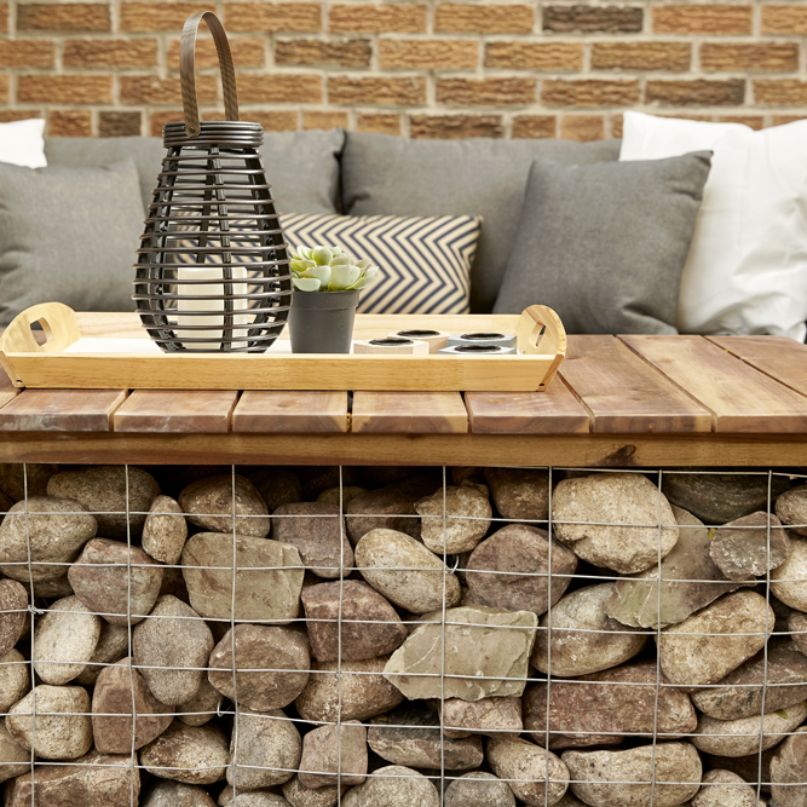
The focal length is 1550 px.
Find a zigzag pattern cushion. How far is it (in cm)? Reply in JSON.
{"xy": [399, 257], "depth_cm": 225.8}
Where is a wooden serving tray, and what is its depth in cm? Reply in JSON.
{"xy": [277, 370], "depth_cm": 155.5}
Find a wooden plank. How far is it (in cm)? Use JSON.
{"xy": [335, 445], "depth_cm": 149.3}
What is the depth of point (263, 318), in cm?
162.0
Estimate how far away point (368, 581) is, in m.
1.55
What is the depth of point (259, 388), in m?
1.56
